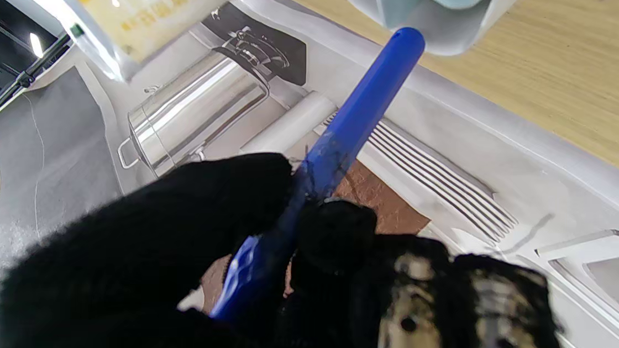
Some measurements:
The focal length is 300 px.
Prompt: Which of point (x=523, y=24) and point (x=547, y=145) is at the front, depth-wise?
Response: point (x=523, y=24)

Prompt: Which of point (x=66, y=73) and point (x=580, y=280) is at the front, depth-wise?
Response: point (x=580, y=280)

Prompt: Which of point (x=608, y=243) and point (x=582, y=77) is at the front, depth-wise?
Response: point (x=582, y=77)

